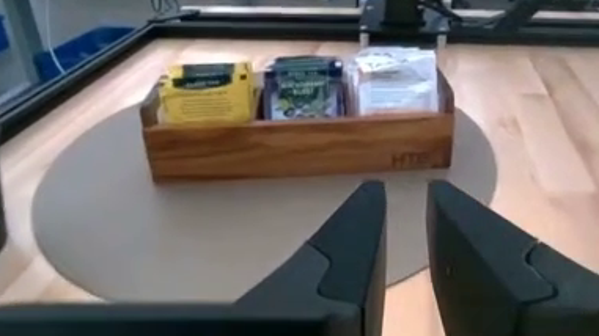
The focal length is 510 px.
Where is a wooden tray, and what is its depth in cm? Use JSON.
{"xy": [382, 143], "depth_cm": 40.5}
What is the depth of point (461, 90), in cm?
56.7
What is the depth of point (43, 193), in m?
0.389
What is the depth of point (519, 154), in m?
0.440
